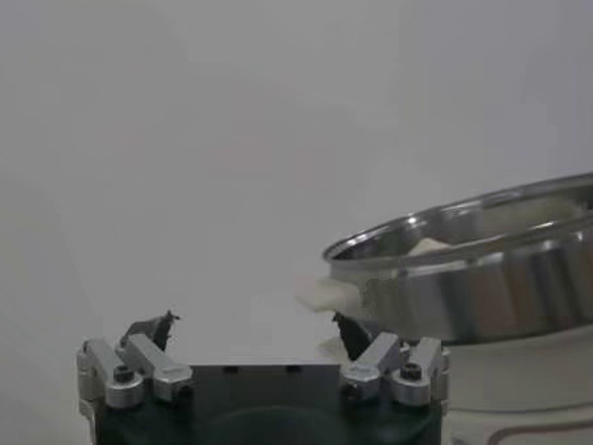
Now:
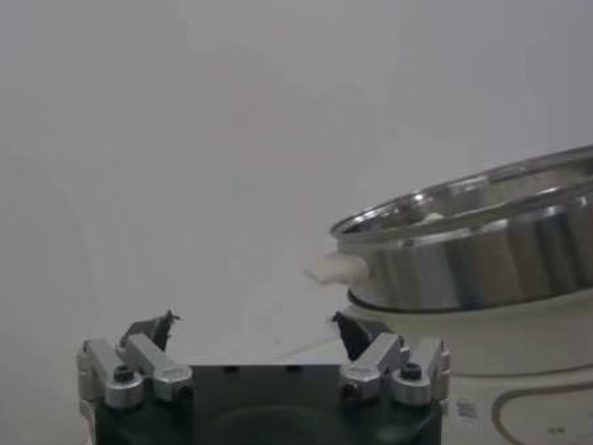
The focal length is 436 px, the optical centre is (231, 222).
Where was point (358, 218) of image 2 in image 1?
[351, 241]
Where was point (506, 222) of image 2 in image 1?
[502, 255]
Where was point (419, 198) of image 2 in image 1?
[412, 221]
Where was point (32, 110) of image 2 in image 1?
[23, 124]
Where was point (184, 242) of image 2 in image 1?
[175, 260]
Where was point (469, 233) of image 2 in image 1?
[465, 265]
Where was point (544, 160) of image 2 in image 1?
[538, 187]
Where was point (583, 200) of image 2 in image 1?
[579, 234]
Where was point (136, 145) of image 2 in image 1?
[129, 162]
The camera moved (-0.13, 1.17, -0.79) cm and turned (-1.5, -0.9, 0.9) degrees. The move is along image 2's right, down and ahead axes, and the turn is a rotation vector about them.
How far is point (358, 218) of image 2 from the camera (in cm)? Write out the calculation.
Same point in image 1: (351, 241)
Lens distortion: small
Without the rotation = (351, 241) rotated by (1.5, 0.9, -0.9) degrees = (359, 228)
Parallax in y = 228 - 218 = 10 px
Pixels from centre = 228 - 222 = 6 px
Depth = (focal length * move down - pixels from centre * move ahead) / parallax = (436 * 1.17 - 6 * (-0.79)) / 10 = (510.12 - (-4.74)) / 10 = 514.86 / 10 = 51.5 cm
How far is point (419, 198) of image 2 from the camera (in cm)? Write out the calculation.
Same point in image 1: (412, 221)
Lens distortion: small
Without the rotation = (412, 221) rotated by (1.5, 0.9, -0.9) degrees = (420, 207)
Parallax in y = 207 - 198 = 9 px, too small to triangulate
Depth by eye ~ 53.3 cm
